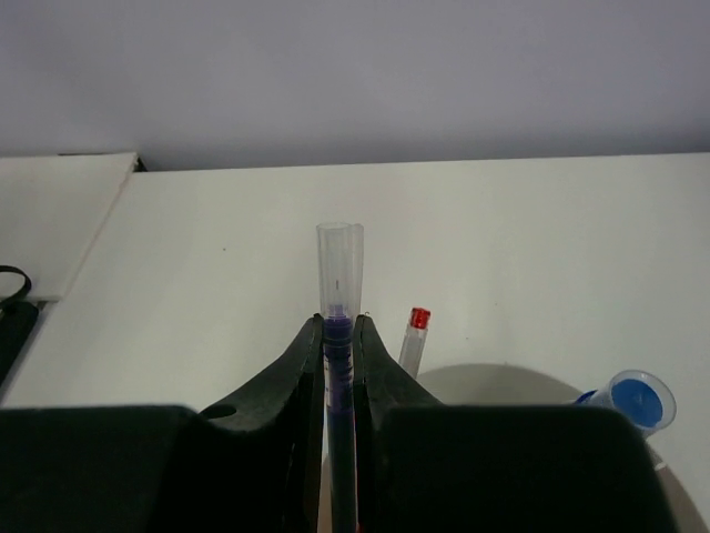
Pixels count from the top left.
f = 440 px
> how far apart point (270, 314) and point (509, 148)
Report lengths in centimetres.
26.1 cm.
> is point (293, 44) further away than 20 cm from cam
Yes.
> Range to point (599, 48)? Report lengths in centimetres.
32.2 cm.
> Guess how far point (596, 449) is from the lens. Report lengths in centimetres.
3.1 cm.
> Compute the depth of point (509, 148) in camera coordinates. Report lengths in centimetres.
40.0 cm.
